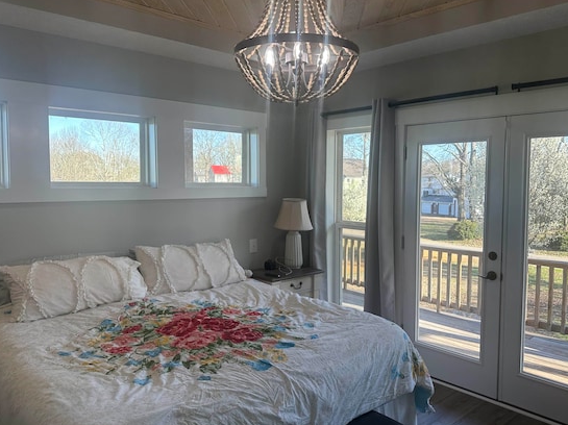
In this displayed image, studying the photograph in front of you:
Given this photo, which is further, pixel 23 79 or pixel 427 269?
pixel 427 269

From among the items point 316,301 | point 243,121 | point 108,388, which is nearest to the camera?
point 108,388

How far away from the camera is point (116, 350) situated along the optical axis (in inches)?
77.8

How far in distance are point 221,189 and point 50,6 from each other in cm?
174

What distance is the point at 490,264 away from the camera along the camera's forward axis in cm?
302

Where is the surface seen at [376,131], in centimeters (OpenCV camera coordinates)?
(74, -64, 347)

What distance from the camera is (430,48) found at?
3.10 meters

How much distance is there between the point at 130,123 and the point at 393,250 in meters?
2.23

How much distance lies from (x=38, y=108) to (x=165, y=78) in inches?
36.3

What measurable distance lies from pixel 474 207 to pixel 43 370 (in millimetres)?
2716

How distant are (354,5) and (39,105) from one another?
6.89 feet

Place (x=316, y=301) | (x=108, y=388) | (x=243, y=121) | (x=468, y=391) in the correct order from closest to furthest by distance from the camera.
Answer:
1. (x=108, y=388)
2. (x=316, y=301)
3. (x=468, y=391)
4. (x=243, y=121)

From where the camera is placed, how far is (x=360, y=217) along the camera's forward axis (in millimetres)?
3958

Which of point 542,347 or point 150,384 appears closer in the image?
point 150,384

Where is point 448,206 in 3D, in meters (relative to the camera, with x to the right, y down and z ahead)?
(1.21, -0.04, 3.21)

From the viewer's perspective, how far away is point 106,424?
138 cm

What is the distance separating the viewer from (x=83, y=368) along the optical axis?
5.85ft

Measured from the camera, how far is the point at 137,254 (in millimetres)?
3096

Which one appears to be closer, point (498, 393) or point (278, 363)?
point (278, 363)

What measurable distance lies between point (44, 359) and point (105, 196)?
1.46 metres

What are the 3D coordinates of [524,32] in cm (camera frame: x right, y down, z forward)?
(152, -113, 273)

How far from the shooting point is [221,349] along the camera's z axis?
77.6 inches

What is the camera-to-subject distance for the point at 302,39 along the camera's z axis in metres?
1.68
